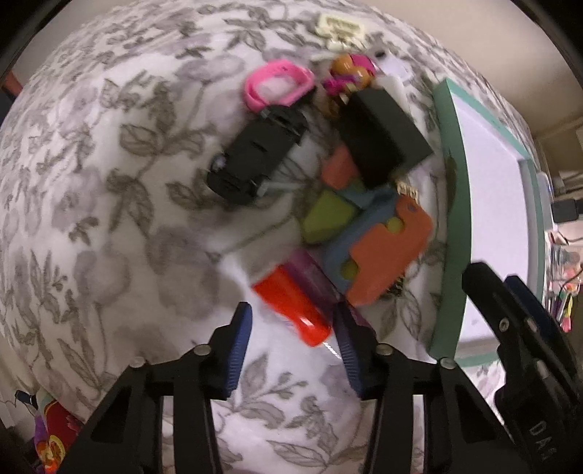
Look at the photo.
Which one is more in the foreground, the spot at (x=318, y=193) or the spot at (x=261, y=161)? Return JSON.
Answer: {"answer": "spot at (x=261, y=161)"}
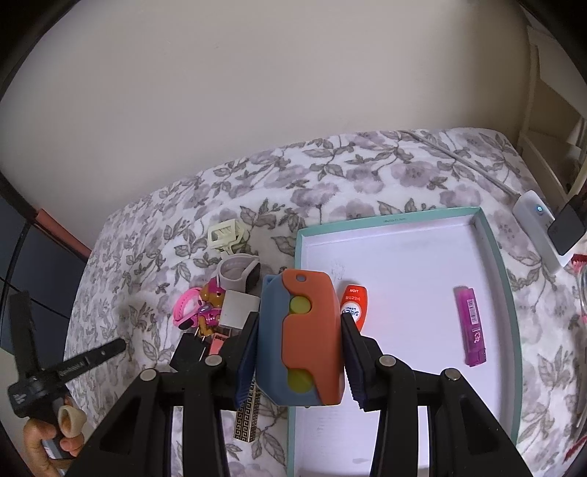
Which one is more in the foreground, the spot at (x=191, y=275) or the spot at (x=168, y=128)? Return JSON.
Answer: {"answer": "spot at (x=191, y=275)"}
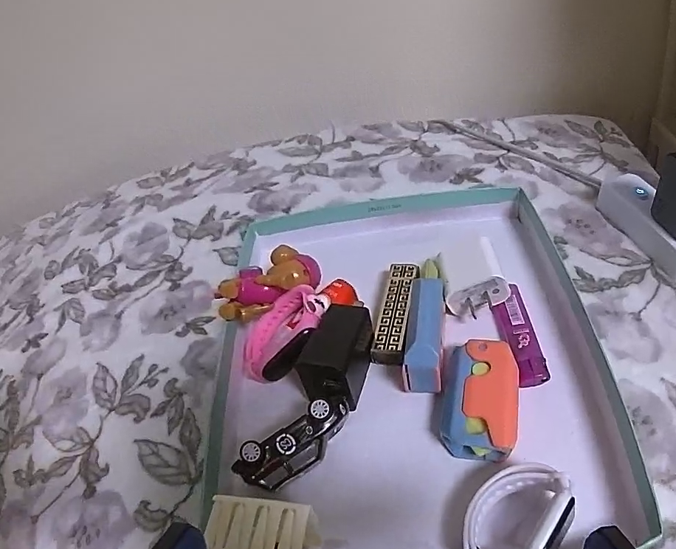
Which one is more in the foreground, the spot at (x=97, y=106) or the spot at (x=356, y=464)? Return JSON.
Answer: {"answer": "spot at (x=356, y=464)"}
